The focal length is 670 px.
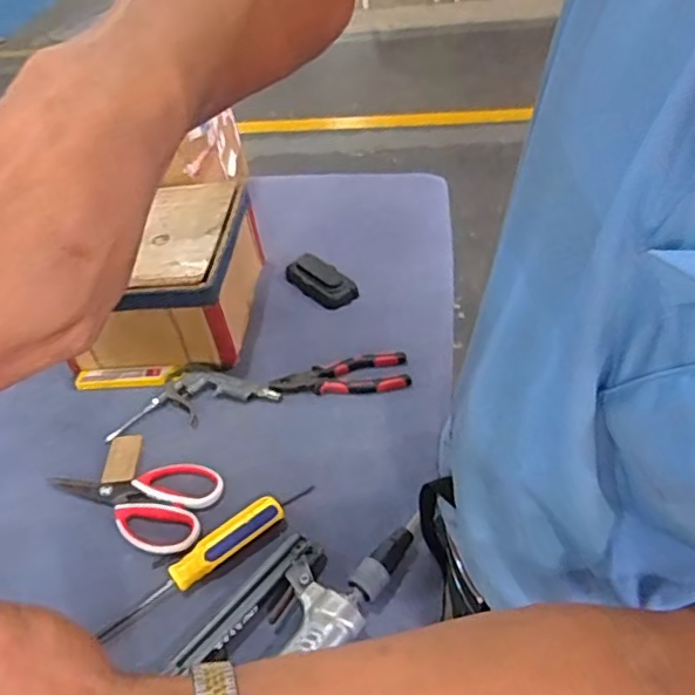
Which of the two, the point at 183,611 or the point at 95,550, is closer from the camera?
the point at 183,611

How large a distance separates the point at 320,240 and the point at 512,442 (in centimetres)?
67.9

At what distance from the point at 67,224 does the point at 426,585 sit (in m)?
0.480

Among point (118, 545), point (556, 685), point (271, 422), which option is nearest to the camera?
point (556, 685)

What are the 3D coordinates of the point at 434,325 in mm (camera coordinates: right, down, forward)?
(109, -28, 842)

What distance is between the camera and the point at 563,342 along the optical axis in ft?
1.029

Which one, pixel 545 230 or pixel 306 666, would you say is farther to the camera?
pixel 545 230

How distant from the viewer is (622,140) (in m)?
0.258

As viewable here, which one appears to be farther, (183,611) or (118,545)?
(118,545)

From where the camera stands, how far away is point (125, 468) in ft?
2.309

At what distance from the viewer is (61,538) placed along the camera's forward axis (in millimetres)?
651

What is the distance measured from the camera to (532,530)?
37.9 centimetres

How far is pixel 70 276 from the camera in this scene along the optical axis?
0.220m

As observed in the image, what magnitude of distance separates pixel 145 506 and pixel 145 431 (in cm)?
10.5

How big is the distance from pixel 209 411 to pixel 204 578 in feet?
0.683

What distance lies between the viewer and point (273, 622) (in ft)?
1.835

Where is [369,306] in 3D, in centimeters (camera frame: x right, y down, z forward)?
(3.0, -5.4, 88.9)

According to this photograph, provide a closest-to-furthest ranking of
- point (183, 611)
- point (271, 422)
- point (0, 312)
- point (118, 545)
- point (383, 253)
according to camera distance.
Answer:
point (0, 312), point (183, 611), point (118, 545), point (271, 422), point (383, 253)

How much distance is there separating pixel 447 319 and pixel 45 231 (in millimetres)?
679

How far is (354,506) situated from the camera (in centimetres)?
64.8

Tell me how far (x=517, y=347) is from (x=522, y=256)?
50 millimetres

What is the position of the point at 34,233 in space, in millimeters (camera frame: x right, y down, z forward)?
(-98, -35, 211)

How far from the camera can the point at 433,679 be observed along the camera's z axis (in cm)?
26.4
